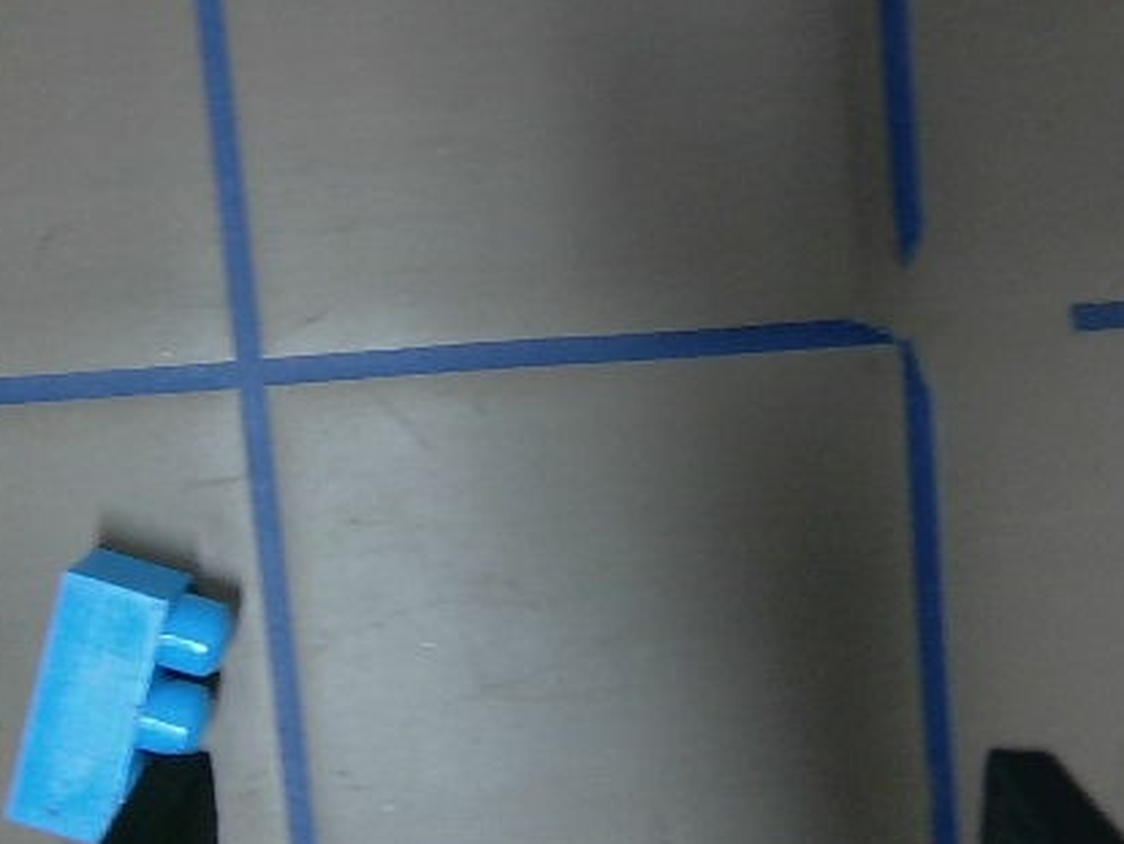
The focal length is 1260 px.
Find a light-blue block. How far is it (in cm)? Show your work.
Location: (131, 625)
Endpoints: (82, 838), (157, 566)
Span in pixels = √((157 − 82)² + (838 − 566)²) = 282 px
Actual span ≈ 9.8 cm
Distance = focal length × actual span ÷ span in pixels = 1260 × 9.8 ÷ 282 = 43.8 cm
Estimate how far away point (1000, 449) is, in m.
0.456
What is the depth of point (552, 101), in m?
0.447
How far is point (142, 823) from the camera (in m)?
0.127
